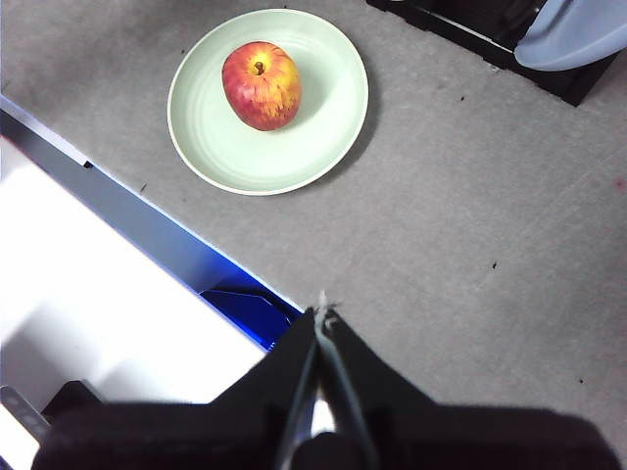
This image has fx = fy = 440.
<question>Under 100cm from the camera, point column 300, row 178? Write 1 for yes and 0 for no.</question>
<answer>1</answer>
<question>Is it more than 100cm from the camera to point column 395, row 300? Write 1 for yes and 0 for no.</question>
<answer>0</answer>
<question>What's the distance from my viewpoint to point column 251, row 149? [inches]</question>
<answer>17.3in</answer>
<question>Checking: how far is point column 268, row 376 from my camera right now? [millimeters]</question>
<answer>88mm</answer>
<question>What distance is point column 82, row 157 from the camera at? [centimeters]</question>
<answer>46.6cm</answer>
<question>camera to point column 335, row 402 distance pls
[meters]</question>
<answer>0.098m</answer>
